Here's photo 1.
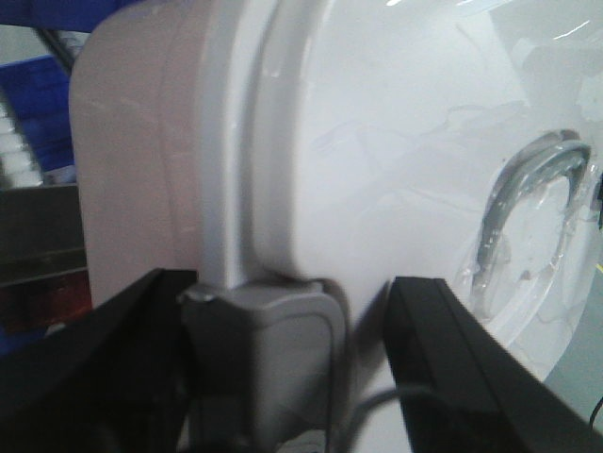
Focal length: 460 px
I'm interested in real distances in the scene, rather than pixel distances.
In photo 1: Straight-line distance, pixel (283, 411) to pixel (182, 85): 3 inches.
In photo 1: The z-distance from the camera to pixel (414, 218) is 5 inches.
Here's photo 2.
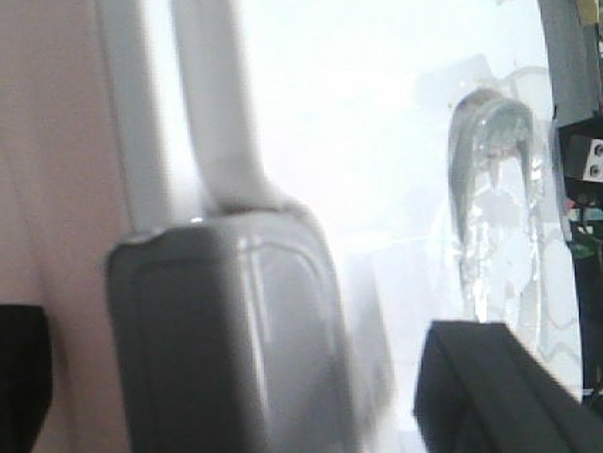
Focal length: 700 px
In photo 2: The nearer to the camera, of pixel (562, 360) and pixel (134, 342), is pixel (134, 342).
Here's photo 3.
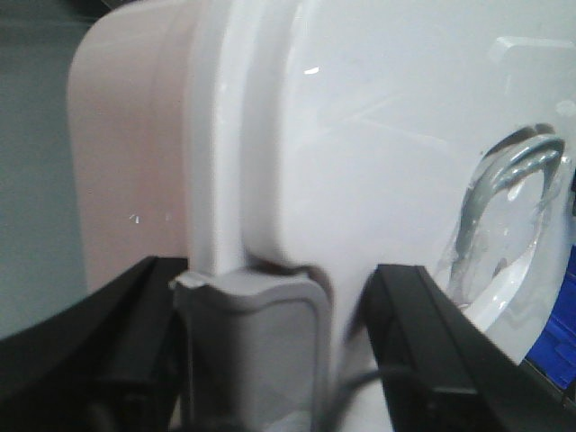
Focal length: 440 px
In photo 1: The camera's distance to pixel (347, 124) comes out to 4 inches.
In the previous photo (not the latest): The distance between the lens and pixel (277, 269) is 4 inches.
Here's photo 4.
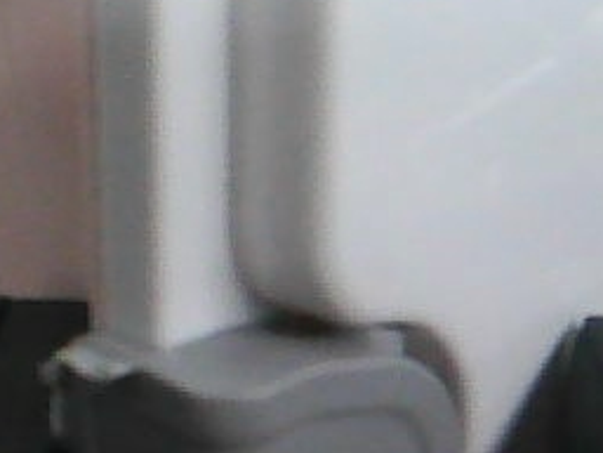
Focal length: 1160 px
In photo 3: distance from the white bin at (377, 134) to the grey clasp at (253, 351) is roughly 2 inches
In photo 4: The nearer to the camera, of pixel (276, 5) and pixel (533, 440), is pixel (276, 5).
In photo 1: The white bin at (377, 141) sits 4 inches from the camera.
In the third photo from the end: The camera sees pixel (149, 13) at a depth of 3 inches.
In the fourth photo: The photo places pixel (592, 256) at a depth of 5 inches.
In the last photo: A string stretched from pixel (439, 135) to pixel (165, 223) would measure 1 inch.
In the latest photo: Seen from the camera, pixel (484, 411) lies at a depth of 4 inches.
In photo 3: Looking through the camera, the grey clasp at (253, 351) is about 3 inches away.
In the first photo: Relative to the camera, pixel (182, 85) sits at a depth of 4 inches.
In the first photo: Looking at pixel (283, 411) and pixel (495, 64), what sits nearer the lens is pixel (283, 411).
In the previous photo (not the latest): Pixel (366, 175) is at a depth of 4 inches.
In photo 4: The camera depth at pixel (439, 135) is 4 inches.
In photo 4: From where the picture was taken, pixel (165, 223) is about 3 inches away.
